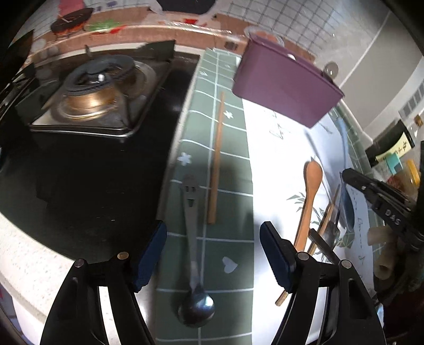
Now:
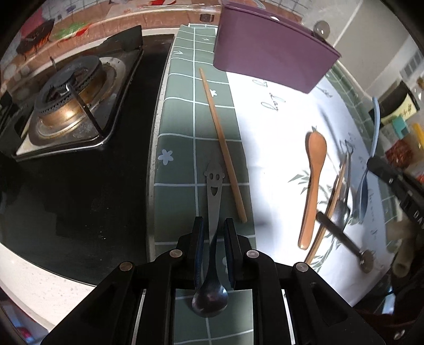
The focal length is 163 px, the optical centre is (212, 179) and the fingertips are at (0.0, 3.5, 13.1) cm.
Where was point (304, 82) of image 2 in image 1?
[309, 117]
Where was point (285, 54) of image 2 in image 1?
[295, 90]
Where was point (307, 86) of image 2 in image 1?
[311, 121]
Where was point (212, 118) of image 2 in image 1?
[226, 135]
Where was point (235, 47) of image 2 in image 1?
[254, 78]
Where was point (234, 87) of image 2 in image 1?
[248, 114]
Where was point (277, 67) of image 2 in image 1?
[287, 101]
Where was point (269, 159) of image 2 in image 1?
[271, 178]
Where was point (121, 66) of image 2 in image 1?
[151, 73]
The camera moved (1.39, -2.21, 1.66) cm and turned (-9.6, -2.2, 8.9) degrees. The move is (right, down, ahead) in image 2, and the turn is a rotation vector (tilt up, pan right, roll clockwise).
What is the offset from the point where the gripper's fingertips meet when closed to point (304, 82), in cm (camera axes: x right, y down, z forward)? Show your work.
In image 1: (309, 117)
Lens distortion: too large to triangulate
Depth by eye ≈ 20.4 cm
Right of the camera ≈ 15.3 cm
Down from the camera ≈ -16.2 cm
From the fingertips = (right, down, depth) − fingertips = (15.3, -16.2, 20.4) − (0.0, 3.5, 13.1) = (15.3, -19.7, 7.3) cm
If I closed now, would that point be between the fingertips? no
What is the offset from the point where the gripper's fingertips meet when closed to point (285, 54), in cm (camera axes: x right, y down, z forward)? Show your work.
In image 1: (295, 90)
Lens distortion: too large to triangulate
Depth by eye ≈ 16.1 cm
Right of the camera ≈ 10.2 cm
Down from the camera ≈ -17.5 cm
From the fingertips = (right, down, depth) − fingertips = (10.2, -17.5, 16.1) − (0.0, 3.5, 13.1) = (10.2, -21.0, 3.0) cm
If I closed now, would that point be between the fingertips? no
